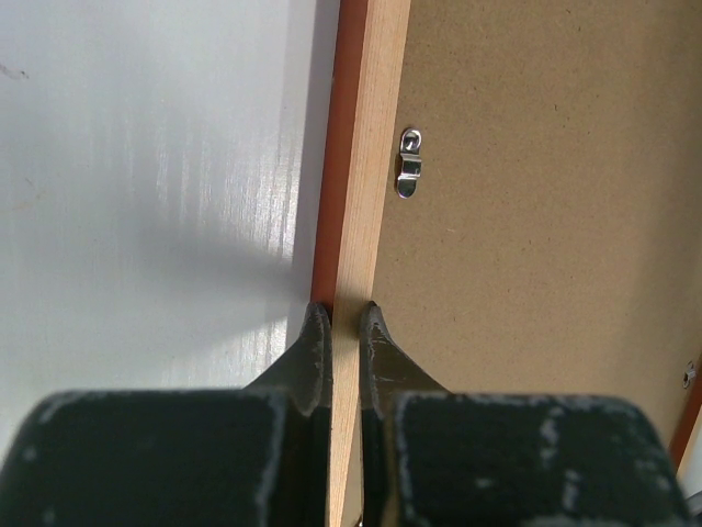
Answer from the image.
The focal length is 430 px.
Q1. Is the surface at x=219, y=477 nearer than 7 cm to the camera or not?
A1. yes

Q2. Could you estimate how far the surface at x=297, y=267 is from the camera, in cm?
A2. 14.8 cm

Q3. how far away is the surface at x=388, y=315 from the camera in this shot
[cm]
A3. 17.0 cm

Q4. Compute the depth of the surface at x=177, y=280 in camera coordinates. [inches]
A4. 5.1 in

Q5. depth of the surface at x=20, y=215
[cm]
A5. 10.8 cm

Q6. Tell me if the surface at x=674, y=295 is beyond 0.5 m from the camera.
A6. no

